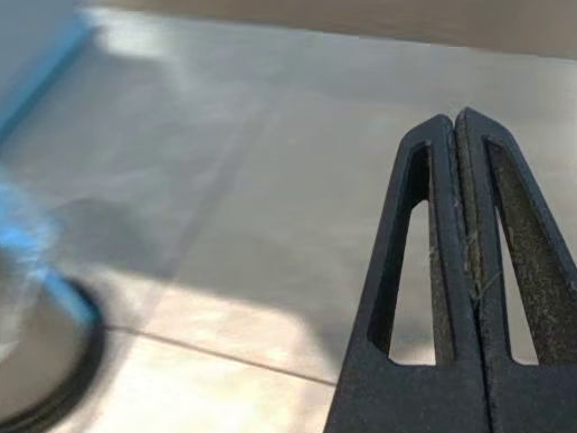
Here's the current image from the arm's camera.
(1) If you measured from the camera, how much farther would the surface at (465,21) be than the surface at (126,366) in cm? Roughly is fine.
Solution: 23 cm
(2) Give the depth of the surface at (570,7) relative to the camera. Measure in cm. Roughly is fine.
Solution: 109 cm
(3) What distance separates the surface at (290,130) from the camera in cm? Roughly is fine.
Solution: 107 cm
